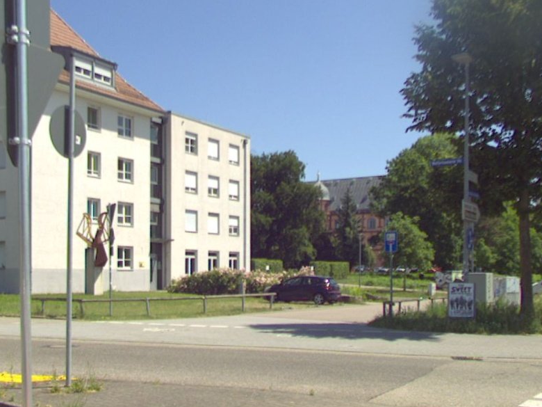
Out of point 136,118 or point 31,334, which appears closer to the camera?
point 31,334

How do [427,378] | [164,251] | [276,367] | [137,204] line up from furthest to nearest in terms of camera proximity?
[164,251], [137,204], [276,367], [427,378]

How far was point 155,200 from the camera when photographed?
151 ft

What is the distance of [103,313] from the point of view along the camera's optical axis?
23.0 m

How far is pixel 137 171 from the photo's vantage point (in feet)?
143

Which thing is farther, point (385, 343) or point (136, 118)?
point (136, 118)

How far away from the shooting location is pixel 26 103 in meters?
3.66

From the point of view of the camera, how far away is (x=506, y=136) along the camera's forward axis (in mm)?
20441

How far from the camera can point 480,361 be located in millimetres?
12198

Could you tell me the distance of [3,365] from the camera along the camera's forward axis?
34.3 ft

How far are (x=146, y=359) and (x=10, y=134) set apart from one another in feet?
93.0

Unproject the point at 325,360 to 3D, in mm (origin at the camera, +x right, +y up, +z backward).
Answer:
(890, -2550, -11598)

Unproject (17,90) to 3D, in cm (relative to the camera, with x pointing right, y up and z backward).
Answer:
(-134, 58, -357)

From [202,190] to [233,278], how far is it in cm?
1173

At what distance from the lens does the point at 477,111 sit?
1877 cm

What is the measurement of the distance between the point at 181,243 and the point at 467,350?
35.0 m

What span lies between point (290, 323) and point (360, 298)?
15.6 metres

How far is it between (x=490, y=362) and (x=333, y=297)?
2230cm

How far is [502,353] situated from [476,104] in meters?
7.36

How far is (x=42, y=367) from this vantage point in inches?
401

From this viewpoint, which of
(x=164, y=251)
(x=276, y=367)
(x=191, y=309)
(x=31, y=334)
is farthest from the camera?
(x=164, y=251)

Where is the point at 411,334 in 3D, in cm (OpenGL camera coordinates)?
(329, -307, -1690)

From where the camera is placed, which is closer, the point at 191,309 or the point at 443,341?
the point at 443,341
